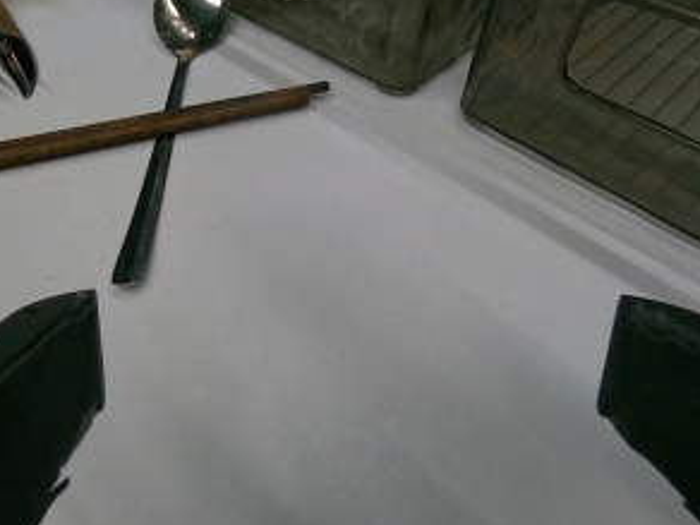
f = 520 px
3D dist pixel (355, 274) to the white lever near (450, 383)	not in this picture
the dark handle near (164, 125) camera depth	20.3 cm
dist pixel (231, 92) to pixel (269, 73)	2.2 cm
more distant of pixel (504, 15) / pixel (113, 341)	pixel (504, 15)
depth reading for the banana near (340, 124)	banana not visible
